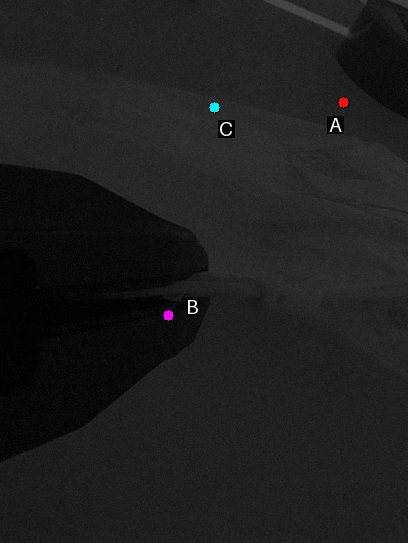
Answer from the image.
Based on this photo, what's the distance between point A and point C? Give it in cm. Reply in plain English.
The distance from point A to point C is 13.9 centimetres.

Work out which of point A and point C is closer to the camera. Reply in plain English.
Depth-wise, of point A and point C, the nearer is point C.

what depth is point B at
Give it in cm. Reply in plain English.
Point B appears at a camera distance of 7.7 centimetres.

